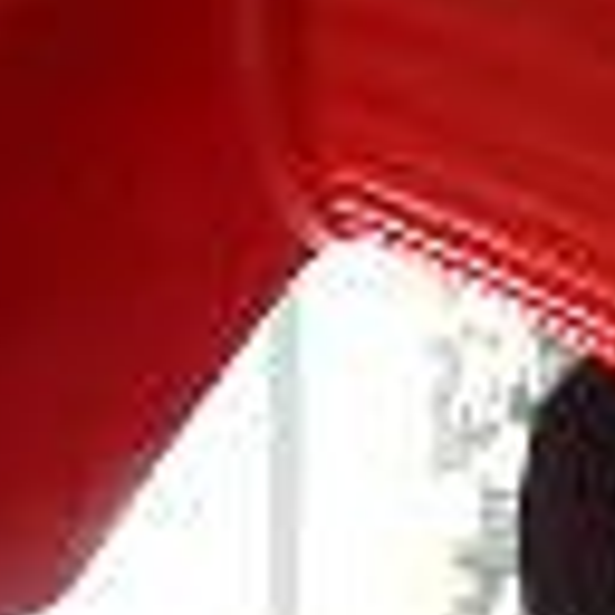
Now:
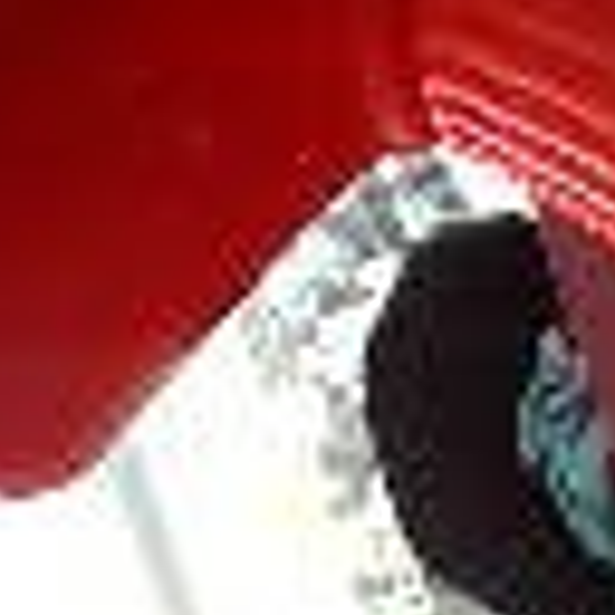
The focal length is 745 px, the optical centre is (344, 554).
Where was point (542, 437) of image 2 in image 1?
out of view
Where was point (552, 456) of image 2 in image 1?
out of view
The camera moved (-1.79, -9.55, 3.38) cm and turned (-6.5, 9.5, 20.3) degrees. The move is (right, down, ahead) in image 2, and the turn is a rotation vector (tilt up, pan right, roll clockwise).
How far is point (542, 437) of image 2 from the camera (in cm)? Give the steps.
In image 1: out of view, so can't triangulate
Estimated depth ≈ 76.9 cm
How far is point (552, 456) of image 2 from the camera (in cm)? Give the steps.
In image 1: out of view, so can't triangulate
Estimated depth ≈ 75.9 cm
